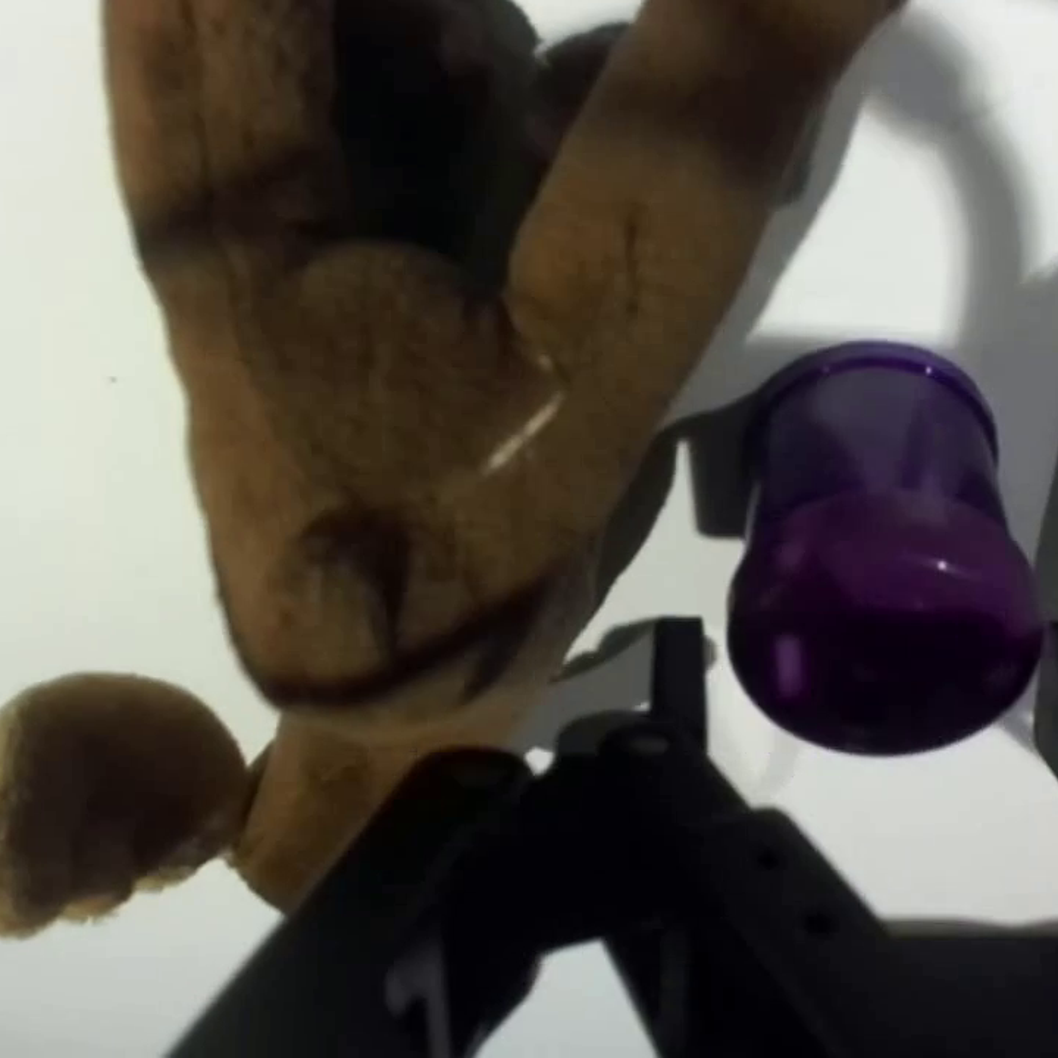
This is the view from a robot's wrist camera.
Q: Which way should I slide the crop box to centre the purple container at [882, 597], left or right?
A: Right.
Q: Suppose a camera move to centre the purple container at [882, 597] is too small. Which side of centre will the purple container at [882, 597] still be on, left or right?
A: Right.
